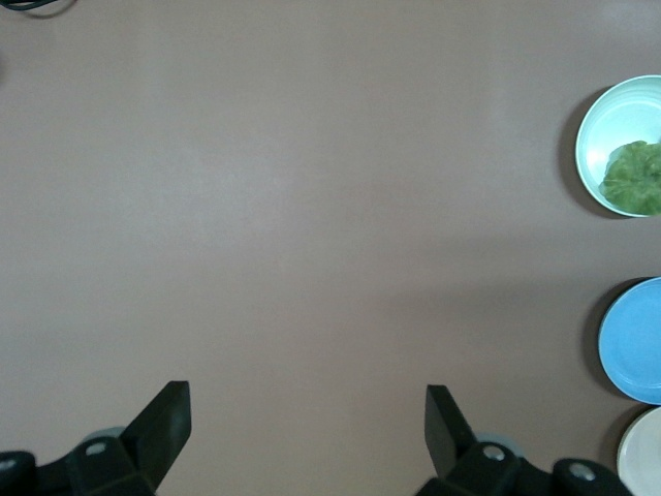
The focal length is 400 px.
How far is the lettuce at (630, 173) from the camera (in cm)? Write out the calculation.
True size ≈ 10.1 cm
Endpoints: (630, 144), (630, 212)
Apparent size = 212 - 144 = 68 px
Depth = focal length · true size / apparent size = 400 · 10.1 / 68 = 59.4 cm
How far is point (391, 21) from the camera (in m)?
0.588
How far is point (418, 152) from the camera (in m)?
0.602
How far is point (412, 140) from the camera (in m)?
0.601
